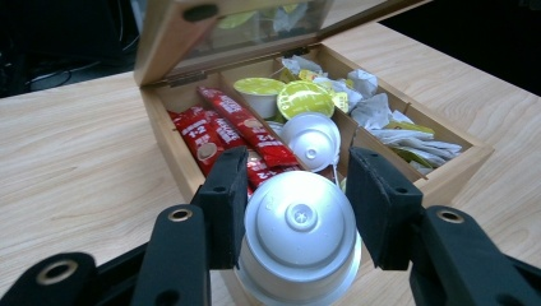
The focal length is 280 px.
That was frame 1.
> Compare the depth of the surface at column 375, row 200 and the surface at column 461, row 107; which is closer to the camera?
The surface at column 375, row 200 is in front.
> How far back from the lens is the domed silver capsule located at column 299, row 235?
Somewhere near 3.3 inches.
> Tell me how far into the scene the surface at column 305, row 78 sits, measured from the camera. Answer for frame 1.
I'd say 12.8 inches.
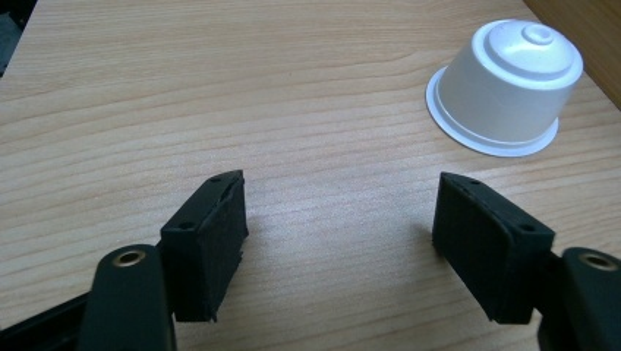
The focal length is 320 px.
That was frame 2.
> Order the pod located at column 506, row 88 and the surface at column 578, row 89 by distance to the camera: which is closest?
The pod located at column 506, row 88, I think.
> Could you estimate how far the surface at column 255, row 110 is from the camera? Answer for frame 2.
I'd estimate 5.3 inches.
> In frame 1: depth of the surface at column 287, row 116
Roughly 9.7 inches from the viewpoint.
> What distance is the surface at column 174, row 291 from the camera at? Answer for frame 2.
2.6 inches or so.
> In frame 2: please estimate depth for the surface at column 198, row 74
Maybe 5.7 inches.
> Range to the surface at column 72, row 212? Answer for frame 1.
Depth: 9.9 inches.
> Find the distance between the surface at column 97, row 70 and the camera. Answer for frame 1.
It's roughly 65.6 inches from the lens.
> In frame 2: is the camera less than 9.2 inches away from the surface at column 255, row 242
yes
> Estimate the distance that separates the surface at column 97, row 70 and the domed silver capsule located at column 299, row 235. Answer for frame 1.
I get 77.7 inches.
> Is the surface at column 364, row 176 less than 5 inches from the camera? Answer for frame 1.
yes
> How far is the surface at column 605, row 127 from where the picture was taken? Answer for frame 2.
5.2 inches, roughly.
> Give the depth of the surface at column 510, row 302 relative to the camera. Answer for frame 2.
Somewhere near 2.6 inches.
